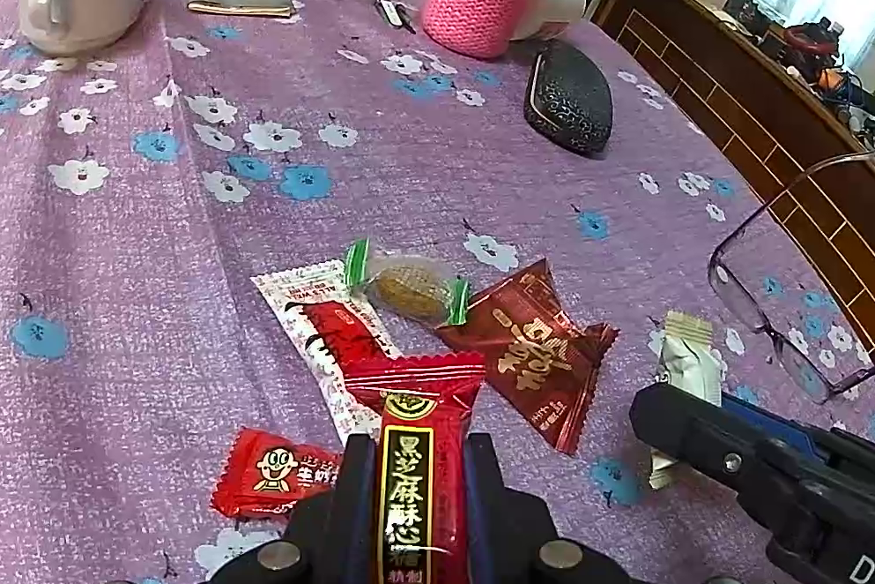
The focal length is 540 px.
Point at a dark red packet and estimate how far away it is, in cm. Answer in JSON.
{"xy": [543, 361], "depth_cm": 19.0}
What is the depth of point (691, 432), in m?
0.13
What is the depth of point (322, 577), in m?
0.08
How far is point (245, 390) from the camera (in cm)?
16.7
